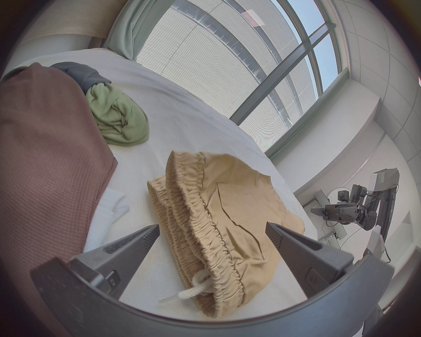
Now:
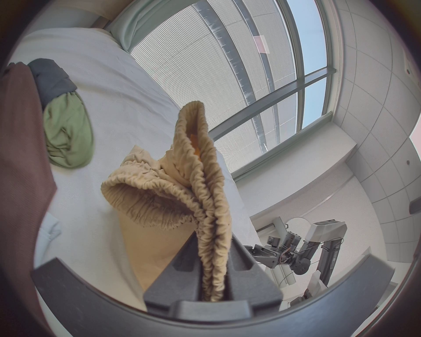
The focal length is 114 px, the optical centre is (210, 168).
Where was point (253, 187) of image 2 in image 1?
[287, 165]
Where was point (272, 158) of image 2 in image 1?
[299, 130]
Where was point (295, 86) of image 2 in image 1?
[303, 50]
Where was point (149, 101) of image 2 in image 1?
[174, 96]
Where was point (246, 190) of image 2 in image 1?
[282, 167]
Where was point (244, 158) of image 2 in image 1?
[271, 137]
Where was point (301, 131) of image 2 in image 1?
[322, 96]
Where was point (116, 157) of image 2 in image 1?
[170, 134]
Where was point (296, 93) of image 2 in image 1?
[306, 57]
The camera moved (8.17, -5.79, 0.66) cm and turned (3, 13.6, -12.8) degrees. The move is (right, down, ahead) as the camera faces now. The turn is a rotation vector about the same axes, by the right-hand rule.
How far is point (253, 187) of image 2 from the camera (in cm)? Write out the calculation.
In image 1: (287, 165)
Lens distortion: too large to triangulate
Estimated depth ≈ 205.3 cm
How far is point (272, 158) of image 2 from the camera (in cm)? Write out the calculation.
In image 1: (299, 130)
Lens distortion: too large to triangulate
Estimated depth ≈ 199.3 cm
